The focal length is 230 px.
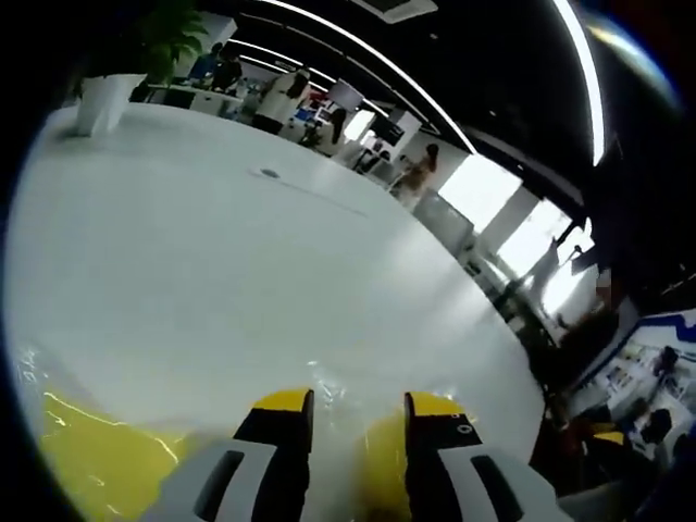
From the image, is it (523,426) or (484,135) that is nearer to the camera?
(523,426)

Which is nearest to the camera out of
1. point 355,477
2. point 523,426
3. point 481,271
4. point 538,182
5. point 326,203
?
point 355,477

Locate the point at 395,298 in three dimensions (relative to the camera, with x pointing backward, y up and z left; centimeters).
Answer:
(-29.4, -1.9, -4.6)

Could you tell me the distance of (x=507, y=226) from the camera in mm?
4089

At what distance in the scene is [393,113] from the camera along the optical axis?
501.9cm

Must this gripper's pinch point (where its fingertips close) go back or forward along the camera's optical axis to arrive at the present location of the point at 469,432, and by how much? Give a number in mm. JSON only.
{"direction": "back", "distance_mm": 53}

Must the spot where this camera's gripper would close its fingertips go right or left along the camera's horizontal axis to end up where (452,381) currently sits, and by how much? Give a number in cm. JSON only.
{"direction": "right", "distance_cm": 10.9}

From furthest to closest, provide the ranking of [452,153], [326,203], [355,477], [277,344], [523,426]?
[452,153] > [326,203] > [523,426] > [277,344] > [355,477]

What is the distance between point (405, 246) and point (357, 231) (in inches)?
5.87

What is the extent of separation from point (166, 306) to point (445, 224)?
1.503 metres

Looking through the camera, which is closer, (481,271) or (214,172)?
(214,172)

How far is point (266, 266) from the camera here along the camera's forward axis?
7.73 inches

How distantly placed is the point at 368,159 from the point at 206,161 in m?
3.354

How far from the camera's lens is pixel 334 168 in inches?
30.36

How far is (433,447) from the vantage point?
64mm

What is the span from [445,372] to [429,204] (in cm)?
132.7

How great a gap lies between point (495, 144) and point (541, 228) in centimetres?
194.9

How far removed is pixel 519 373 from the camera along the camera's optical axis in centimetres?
38.1

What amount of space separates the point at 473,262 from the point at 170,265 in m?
2.371

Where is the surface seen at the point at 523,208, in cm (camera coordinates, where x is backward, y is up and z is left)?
(-381.6, 161.0, -349.6)

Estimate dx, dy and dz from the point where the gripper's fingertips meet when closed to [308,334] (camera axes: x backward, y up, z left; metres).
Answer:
(-0.046, 0.012, 0.037)

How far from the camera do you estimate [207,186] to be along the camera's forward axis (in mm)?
229

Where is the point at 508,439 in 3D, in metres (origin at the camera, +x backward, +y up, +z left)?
(-0.200, -0.202, -0.193)

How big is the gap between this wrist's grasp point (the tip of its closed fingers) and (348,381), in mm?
41

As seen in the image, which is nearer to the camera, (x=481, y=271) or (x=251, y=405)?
(x=251, y=405)

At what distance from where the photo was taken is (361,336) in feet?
0.669

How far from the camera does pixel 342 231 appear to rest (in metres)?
0.357
